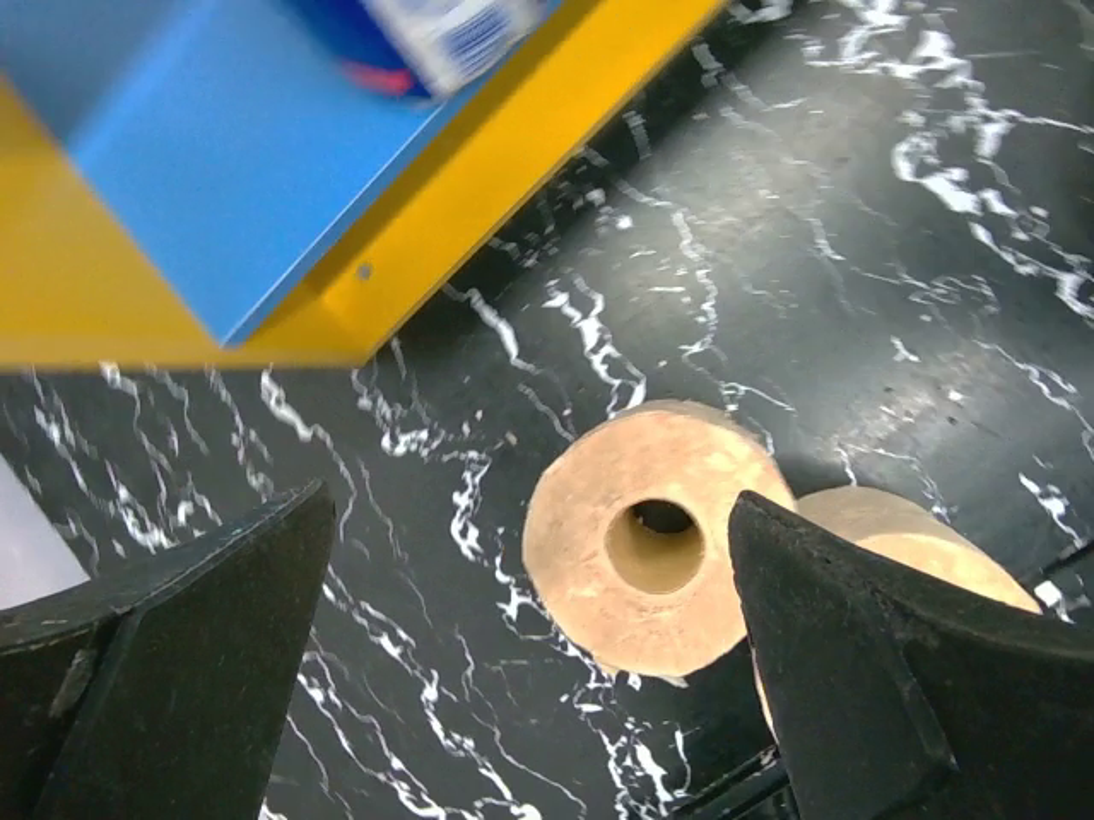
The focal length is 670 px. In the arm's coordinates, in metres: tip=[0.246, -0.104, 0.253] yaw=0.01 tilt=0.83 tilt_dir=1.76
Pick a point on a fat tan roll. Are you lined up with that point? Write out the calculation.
Fat tan roll: pixel (640, 597)
Going straight down, the gripper lands at: (593, 440)
Offset right in the picture ≈ 0.020 m
Offset up in the picture ≈ -0.066 m
Picture right, in the arm's axes = (cos(yaw), sin(yaw)) = (cos(0.01), sin(0.01)) = (1.000, 0.010)
Picture up, in the arm's axes = (-sin(yaw), cos(yaw)) = (-0.010, 1.000)
Move = offset right * picture right + offset up * picture up = 0.020 * (1.000, 0.010) + (-0.066) * (-0.010, 1.000) = (0.021, -0.066) m
Target = tip + move = (0.246, -0.104) + (0.021, -0.066) = (0.267, -0.170) m
Distance to move = sqrt(0.021^2 + (-0.066)^2) = 0.069 m
Lined up (within 0.02 m)? 0.069 >= 0.02, so no
